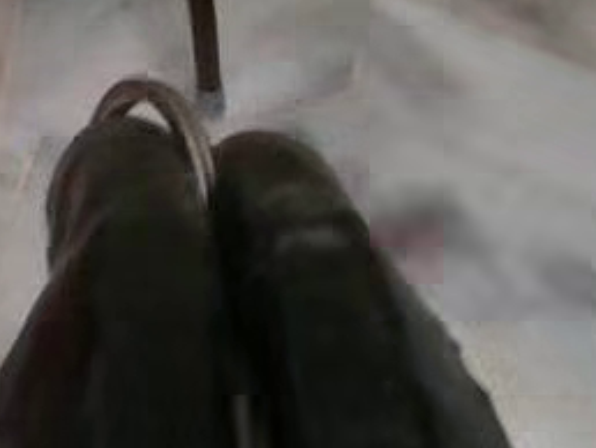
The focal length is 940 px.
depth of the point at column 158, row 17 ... 85.0 centimeters
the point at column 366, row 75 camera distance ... 85.1 centimeters
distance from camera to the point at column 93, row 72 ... 82.8 centimeters
